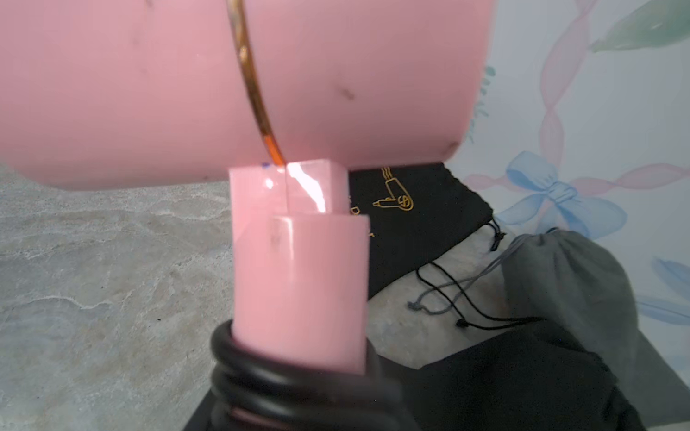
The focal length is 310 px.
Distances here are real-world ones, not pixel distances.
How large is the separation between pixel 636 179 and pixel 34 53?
0.504m

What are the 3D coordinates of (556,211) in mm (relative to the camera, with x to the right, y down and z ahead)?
(277, -4, 455)

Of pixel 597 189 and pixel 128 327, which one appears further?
pixel 597 189

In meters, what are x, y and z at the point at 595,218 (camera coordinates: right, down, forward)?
(0.306, 0.004, 0.430)

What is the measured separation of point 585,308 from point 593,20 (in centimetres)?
28.3

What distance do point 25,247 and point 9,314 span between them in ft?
0.219

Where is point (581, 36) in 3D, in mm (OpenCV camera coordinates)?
(247, -176, 367)

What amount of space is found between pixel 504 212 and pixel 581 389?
0.267 m

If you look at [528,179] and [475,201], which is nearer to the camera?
[528,179]

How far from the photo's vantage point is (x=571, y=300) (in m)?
0.385

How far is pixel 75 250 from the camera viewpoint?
30.2 cm

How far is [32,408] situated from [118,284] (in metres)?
0.114

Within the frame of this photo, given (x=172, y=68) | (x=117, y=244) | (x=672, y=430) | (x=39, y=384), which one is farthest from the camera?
(x=672, y=430)

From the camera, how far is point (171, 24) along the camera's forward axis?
0.153 feet

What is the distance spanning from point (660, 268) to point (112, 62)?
0.544 metres

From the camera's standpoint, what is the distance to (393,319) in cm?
38.9

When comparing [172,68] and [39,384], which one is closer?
[172,68]

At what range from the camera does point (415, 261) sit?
426 millimetres

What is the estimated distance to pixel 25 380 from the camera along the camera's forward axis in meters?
0.239

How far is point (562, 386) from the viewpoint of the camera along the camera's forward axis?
276mm

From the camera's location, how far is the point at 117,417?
0.250 metres

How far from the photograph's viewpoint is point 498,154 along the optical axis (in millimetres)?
471

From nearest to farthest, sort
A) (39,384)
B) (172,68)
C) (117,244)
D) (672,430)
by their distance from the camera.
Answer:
(172,68)
(39,384)
(117,244)
(672,430)
